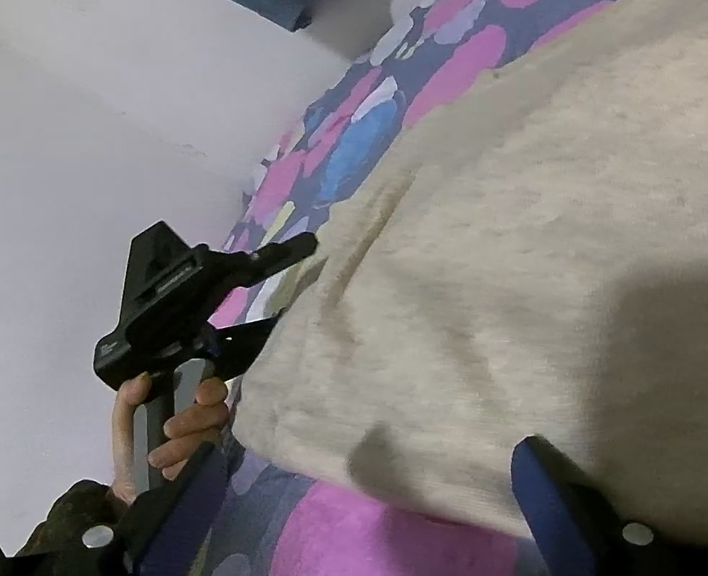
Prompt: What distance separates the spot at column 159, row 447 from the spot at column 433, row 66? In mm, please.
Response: approximately 427 mm

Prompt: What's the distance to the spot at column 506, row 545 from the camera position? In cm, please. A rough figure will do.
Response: approximately 10 cm

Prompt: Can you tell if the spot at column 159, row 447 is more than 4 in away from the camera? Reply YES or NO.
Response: YES

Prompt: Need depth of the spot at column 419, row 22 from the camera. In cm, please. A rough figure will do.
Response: approximately 60 cm

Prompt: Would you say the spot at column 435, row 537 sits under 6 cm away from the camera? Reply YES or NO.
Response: NO

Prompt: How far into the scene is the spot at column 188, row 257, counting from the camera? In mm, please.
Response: approximately 254 mm

